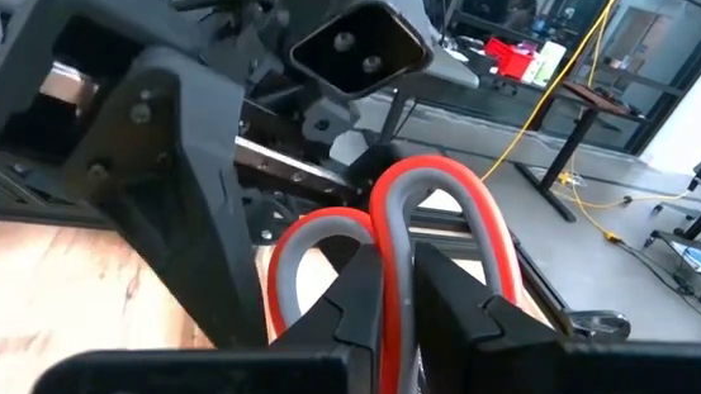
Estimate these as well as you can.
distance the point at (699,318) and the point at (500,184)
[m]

1.40 metres

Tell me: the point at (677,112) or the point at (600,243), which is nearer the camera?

The point at (600,243)

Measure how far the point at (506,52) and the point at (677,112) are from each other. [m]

3.53 metres

